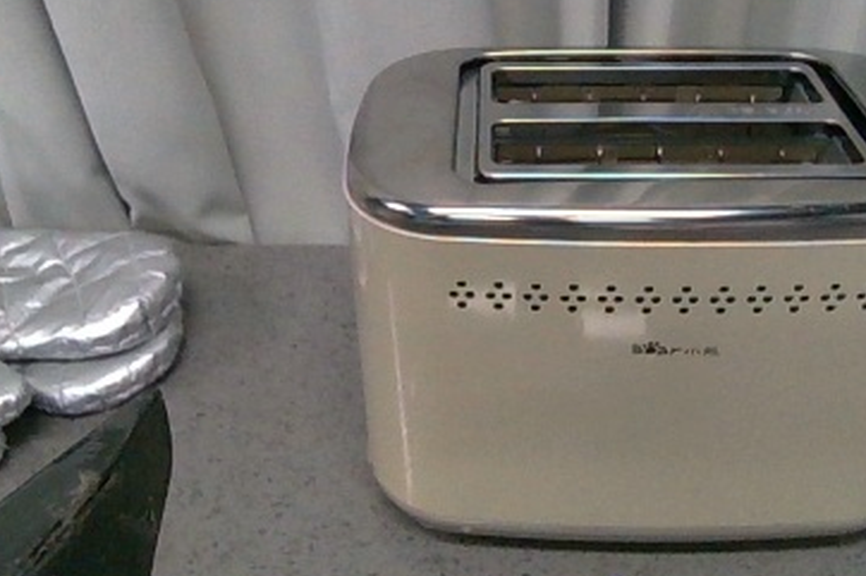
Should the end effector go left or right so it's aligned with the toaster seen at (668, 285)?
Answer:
Right.
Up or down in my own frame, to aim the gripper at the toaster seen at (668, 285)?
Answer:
Shift down.
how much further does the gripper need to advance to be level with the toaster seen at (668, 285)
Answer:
Around 20.1 cm forward.
